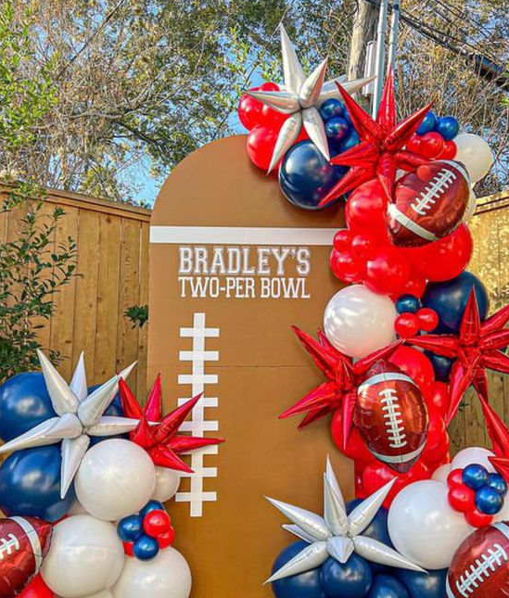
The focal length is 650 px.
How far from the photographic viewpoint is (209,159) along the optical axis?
3077 mm

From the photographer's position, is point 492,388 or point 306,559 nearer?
point 306,559

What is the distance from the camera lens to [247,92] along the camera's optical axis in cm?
291

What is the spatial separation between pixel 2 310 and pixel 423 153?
84.3 inches

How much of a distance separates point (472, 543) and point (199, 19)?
972cm

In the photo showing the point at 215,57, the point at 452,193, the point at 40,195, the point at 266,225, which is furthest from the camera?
the point at 215,57

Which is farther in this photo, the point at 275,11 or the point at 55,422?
the point at 275,11

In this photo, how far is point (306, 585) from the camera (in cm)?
255

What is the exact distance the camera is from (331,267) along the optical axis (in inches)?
116

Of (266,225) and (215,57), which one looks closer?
(266,225)

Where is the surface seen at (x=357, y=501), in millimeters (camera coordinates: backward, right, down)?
(-2763, 441, 864)

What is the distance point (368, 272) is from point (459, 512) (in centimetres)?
101

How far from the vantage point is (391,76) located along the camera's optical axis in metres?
2.74

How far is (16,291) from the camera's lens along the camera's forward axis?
3.68m

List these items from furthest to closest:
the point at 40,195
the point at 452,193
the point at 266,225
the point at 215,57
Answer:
1. the point at 215,57
2. the point at 40,195
3. the point at 266,225
4. the point at 452,193

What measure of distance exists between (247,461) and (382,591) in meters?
0.77

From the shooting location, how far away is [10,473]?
2.53 m

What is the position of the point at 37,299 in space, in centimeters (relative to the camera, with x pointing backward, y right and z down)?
(-343, -113, 0)

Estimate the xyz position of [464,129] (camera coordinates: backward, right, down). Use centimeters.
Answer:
(-828, 275, -222)

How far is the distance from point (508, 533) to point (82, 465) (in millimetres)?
1601

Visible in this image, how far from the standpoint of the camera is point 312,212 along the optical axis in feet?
9.89

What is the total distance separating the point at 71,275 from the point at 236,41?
110 inches

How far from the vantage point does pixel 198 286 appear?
3.01m
